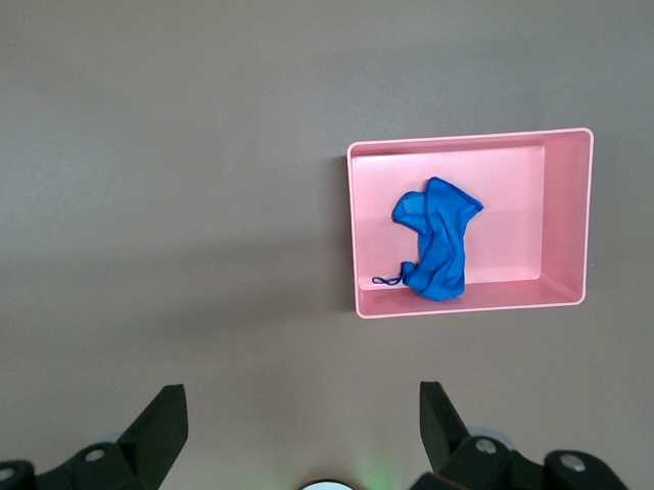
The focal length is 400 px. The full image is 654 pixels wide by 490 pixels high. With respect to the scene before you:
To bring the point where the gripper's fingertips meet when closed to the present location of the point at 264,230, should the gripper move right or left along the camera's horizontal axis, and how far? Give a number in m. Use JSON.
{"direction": "left", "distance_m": 0.093}

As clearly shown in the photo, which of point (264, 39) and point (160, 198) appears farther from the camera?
point (160, 198)

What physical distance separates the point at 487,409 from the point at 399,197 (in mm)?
406

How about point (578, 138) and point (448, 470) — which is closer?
point (448, 470)

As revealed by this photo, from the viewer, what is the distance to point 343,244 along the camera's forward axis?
63.6 cm

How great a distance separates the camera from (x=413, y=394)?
0.683 metres

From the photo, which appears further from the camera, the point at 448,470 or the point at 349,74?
the point at 349,74

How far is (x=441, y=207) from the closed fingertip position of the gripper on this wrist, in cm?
48.6

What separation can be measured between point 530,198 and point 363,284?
29.6 centimetres

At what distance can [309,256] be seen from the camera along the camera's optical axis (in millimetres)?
640

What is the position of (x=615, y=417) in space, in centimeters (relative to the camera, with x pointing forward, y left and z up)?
(68.9, -50.3, -30.0)

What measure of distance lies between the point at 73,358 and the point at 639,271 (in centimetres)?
96.1

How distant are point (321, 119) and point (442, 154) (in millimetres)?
194

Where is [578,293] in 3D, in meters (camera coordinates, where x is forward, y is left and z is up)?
(0.546, -0.348, -0.065)

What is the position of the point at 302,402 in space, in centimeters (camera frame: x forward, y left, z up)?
(68.8, 4.6, -27.3)

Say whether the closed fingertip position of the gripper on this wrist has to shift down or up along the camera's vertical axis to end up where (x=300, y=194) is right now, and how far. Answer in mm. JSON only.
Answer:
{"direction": "up", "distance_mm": 142}

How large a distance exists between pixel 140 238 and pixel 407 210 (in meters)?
0.428

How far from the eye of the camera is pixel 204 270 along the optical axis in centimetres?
64.5

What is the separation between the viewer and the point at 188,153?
611 millimetres

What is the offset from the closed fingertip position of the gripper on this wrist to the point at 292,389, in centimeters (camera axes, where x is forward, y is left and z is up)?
(51.9, 5.3, -18.8)

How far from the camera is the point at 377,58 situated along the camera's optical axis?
0.583 m

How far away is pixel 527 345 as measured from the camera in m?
0.665

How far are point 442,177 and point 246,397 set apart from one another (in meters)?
0.496

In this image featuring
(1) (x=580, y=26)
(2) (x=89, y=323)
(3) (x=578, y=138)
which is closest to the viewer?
(3) (x=578, y=138)

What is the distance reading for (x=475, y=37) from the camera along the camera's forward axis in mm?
577

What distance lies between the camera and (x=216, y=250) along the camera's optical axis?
0.639 m

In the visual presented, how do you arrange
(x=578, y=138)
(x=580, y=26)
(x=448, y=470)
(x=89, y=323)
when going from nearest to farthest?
(x=448, y=470) → (x=578, y=138) → (x=580, y=26) → (x=89, y=323)
